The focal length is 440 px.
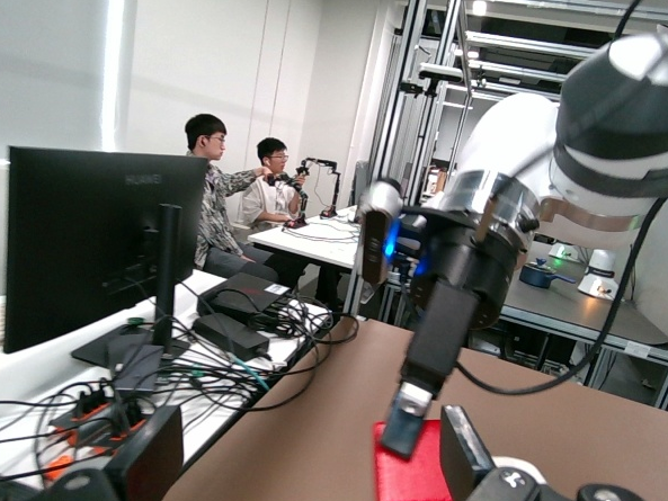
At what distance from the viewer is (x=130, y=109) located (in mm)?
2670

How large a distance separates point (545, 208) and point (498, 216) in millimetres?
70

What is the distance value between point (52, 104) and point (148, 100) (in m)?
0.635

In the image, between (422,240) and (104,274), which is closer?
(422,240)

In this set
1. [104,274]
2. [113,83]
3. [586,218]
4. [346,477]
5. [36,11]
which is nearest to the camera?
[586,218]

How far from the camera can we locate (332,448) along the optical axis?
76.4 centimetres

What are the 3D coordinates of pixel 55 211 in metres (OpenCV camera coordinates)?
(-0.439, -0.062, 0.689)

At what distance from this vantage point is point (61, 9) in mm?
2177

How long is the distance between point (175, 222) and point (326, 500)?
577mm

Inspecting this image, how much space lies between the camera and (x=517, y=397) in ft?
3.499

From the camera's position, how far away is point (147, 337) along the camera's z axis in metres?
0.867

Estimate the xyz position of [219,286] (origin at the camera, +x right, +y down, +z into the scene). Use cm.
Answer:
(-32.4, 10.2, 123.7)

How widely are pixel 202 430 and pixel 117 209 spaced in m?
0.429

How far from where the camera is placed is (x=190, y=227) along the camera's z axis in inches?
42.43

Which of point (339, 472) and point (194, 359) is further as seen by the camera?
point (194, 359)

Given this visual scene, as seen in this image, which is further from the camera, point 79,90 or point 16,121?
point 79,90

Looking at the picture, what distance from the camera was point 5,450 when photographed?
2.050ft

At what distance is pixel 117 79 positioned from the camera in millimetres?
2534

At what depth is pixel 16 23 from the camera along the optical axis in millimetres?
2003

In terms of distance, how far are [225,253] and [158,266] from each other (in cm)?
151.9

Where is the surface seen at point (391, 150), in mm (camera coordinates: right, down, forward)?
(163, -284, 1233)

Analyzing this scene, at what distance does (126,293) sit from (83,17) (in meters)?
2.132

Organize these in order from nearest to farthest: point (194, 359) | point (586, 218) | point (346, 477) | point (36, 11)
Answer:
point (586, 218), point (346, 477), point (194, 359), point (36, 11)
